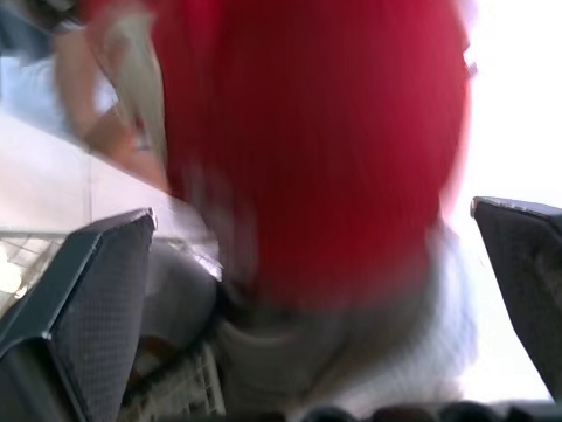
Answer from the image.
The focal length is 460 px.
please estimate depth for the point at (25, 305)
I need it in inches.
The depth is 2.5 inches.

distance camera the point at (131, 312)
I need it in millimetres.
About 85 millimetres from the camera.

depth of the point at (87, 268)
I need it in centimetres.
About 6.9 centimetres from the camera.

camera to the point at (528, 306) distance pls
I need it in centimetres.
8.2 centimetres from the camera.

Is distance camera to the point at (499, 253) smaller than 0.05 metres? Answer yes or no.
no

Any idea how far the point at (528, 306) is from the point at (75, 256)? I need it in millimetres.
Somewhere around 79 millimetres.

